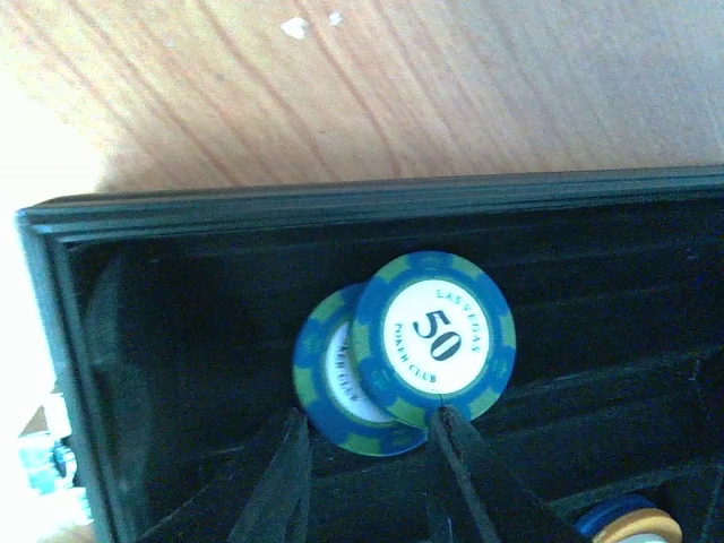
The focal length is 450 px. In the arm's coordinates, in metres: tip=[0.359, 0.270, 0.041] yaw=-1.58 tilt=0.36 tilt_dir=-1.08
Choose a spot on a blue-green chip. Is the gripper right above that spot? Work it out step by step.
Blue-green chip: pixel (341, 410)
Where the gripper would land: (360, 414)
Offset right in the picture: about -0.004 m
Offset up in the picture: about 0.001 m
Picture right, in the arm's axes = (cos(yaw), sin(yaw)) = (cos(-1.58), sin(-1.58)) = (-0.009, -1.000)
Picture up, in the arm's axes = (-sin(yaw), cos(yaw)) = (1.000, -0.009)
Move = offset right * picture right + offset up * picture up = -0.004 * (-0.009, -1.000) + 0.001 * (1.000, -0.009) = (0.001, 0.004) m
Goal = tip + move = (0.359, 0.270) + (0.001, 0.004) = (0.360, 0.274) m
Distance to move = sqrt(0.001^2 + 0.004^2) = 0.004 m
Lined up (within 0.02 m)? 0.004 < 0.02, so yes
